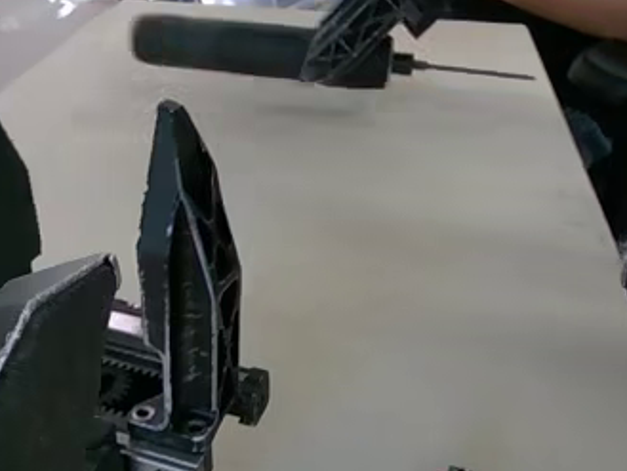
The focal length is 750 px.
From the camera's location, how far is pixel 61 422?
0.081 m

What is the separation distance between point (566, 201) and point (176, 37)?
288 millimetres

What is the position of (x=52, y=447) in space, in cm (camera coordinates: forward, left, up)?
(7.8, 2.7, -2.2)

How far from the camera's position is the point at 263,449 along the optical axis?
25.9 cm

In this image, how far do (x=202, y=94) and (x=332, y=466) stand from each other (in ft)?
1.100

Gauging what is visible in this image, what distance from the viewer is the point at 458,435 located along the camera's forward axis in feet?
0.870

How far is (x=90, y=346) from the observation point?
0.301 ft

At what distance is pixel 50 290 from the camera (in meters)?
0.081

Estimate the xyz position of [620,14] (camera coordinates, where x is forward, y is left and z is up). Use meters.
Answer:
(0.786, -0.322, 0.233)

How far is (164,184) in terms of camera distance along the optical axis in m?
0.155

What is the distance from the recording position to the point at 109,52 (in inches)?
23.86

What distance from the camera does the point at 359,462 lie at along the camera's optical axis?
0.255 meters

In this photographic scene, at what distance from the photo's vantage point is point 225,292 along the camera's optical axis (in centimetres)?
17.6

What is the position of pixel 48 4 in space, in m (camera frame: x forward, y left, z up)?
(0.729, 0.259, 0.226)
